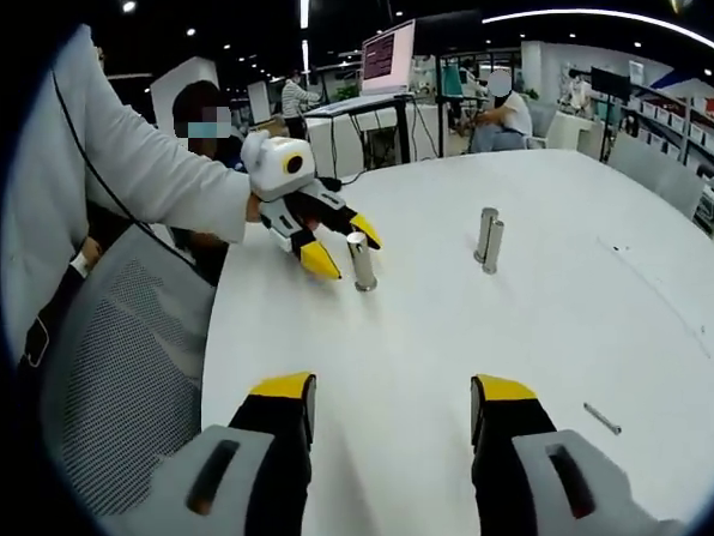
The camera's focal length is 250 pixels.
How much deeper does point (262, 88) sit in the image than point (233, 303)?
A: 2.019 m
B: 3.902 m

B: 3.902 m

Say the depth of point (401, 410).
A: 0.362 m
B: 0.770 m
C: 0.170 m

C: 0.170 m

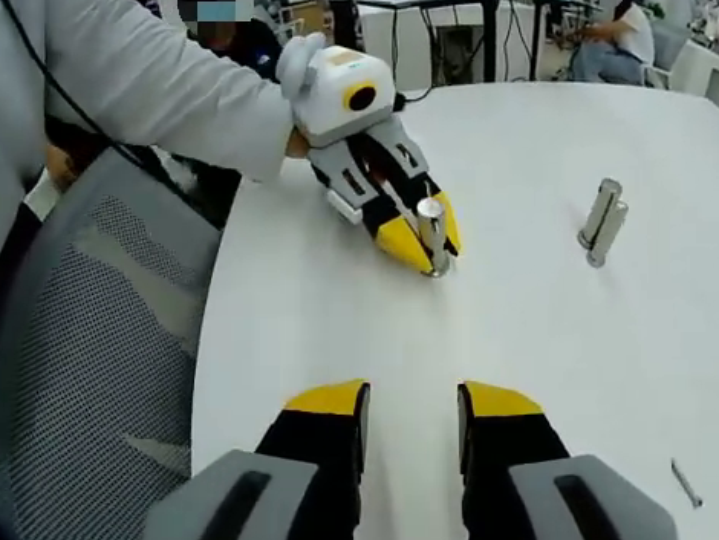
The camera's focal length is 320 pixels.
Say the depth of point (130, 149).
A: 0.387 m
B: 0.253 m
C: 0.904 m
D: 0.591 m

B: 0.253 m

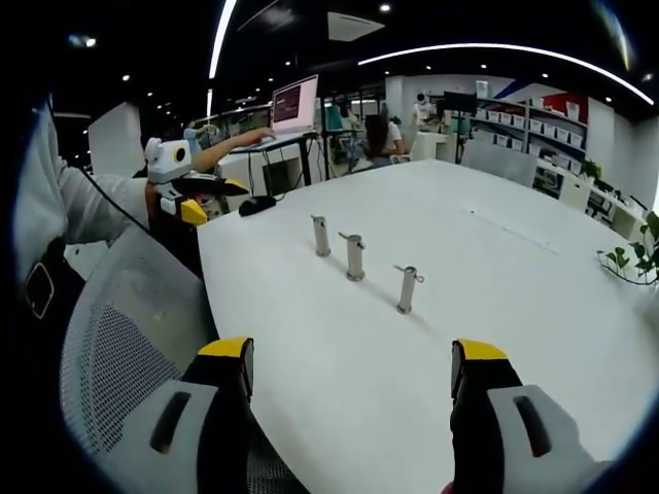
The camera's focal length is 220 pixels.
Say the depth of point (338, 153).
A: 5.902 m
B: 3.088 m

B: 3.088 m

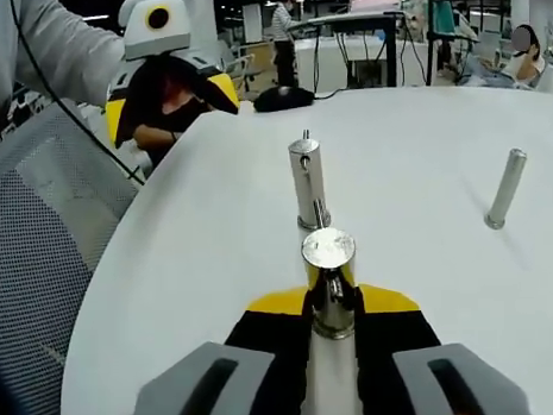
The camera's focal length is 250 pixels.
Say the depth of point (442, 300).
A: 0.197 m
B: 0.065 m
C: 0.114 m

C: 0.114 m

